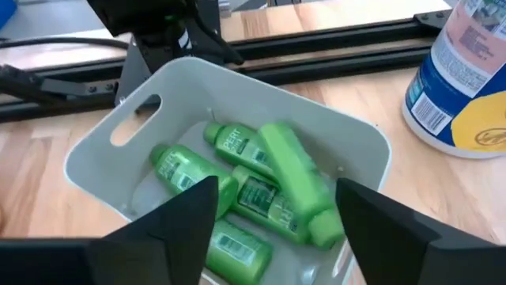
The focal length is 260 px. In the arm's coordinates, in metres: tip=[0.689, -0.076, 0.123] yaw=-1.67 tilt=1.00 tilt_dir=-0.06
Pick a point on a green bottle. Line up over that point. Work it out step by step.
Green bottle: at (296, 182)
Where the gripper would land: (277, 256)
Offset right in the picture ≈ 0.015 m
Offset up in the picture ≈ 0.038 m
Picture right, in the arm's axes = (cos(yaw), sin(yaw)) = (cos(-1.67), sin(-1.67)) = (-0.099, -0.995)
Picture up, in the arm's axes = (-sin(yaw), cos(yaw)) = (0.995, -0.099)
Move = offset right × picture right + offset up × picture up = 0.015 × (-0.099, -0.995) + 0.038 × (0.995, -0.099) = (0.036, -0.019) m
Goal = tip + move = (0.689, -0.076) + (0.036, -0.019) = (0.725, -0.095) m
Length of the move = √(0.036² + (-0.019)²) = 0.041 m
Lined up before the move (within 0.02 m)? 0.041 ≥ 0.02, so no
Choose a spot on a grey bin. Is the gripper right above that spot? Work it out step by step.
Grey bin: at (360, 138)
Where the gripper would land: (277, 256)
Offset right in the picture ≈ 0.062 m
Offset up in the picture ≈ 0.061 m
Picture right, in the arm's axes = (cos(yaw), sin(yaw)) = (cos(-1.67), sin(-1.67)) = (-0.099, -0.995)
Picture up, in the arm's axes = (-sin(yaw), cos(yaw)) = (0.995, -0.099)
Move = offset right × picture right + offset up × picture up = 0.062 × (-0.099, -0.995) + 0.061 × (0.995, -0.099) = (0.055, -0.068) m
Goal = tip + move = (0.689, -0.076) + (0.055, -0.068) = (0.744, -0.144) m
Length of the move = √(0.055² + (-0.068)²) = 0.087 m
Lined up (within 0.02 m)? 0.087 ≥ 0.02, so no
